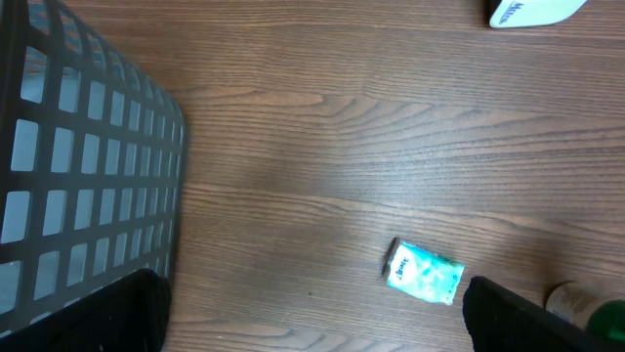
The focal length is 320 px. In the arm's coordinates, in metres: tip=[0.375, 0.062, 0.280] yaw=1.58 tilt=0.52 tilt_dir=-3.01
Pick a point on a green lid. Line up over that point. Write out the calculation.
Green lid: at (606, 323)
Spot straight below the gripper: (329, 219)
Offset right in the picture ~ 0.243 m
Offset up in the picture ~ -0.079 m
Picture right, in the arm's axes = (cos(yaw), sin(yaw)) = (cos(1.58), sin(1.58)) = (-0.009, 1.000)
Picture up, in the arm's axes = (-sin(yaw), cos(yaw)) = (-1.000, -0.009)
Move = offset right * picture right + offset up * picture up = 0.243 * (-0.009, 1.000) + (-0.079) * (-1.000, -0.009) = (0.077, 0.244) m
Goal = tip + move = (0.375, 0.062) + (0.077, 0.244) = (0.452, 0.306) m
Length of the move = sqrt(0.077**2 + 0.244**2) = 0.256 m
Lined up before moving (within 0.02 m)? 0.256 >= 0.02, so no
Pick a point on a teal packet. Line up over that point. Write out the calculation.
Teal packet: at (424, 274)
Spot straight below the gripper: (329, 219)
Offset right in the picture ~ 0.104 m
Offset up in the picture ~ -0.056 m
Picture right, in the arm's axes = (cos(yaw), sin(yaw)) = (cos(1.58), sin(1.58)) = (-0.009, 1.000)
Picture up, in the arm's axes = (-sin(yaw), cos(yaw)) = (-1.000, -0.009)
Move = offset right * picture right + offset up * picture up = 0.104 * (-0.009, 1.000) + (-0.056) * (-1.000, -0.009) = (0.055, 0.105) m
Goal = tip + move = (0.375, 0.062) + (0.055, 0.105) = (0.430, 0.167) m
Length of the move = sqrt(0.055**2 + 0.105**2) = 0.119 m
Lined up before moving (within 0.02 m)? 0.119 >= 0.02, so no
